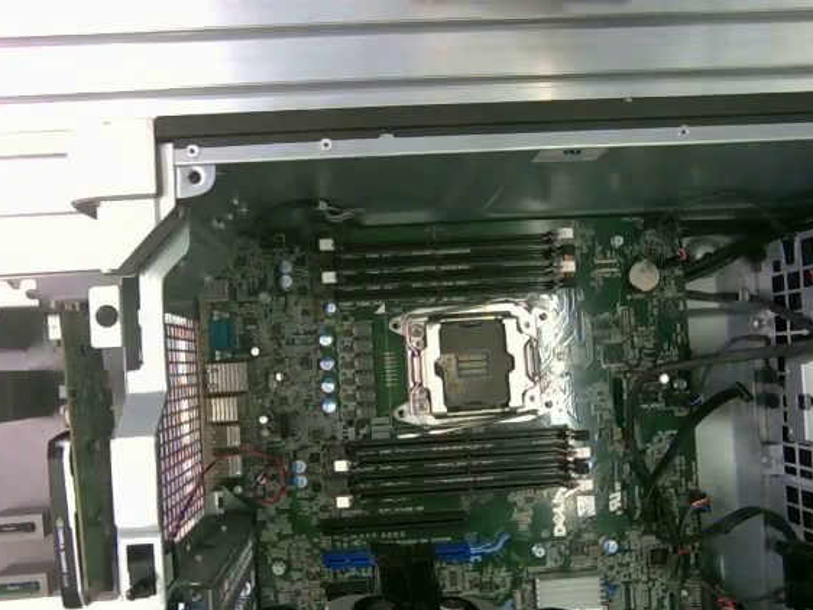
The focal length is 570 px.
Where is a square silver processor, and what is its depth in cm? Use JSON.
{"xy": [472, 357], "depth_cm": 36.0}
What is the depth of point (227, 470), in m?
0.340
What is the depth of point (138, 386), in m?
0.223
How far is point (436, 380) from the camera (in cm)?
35.5
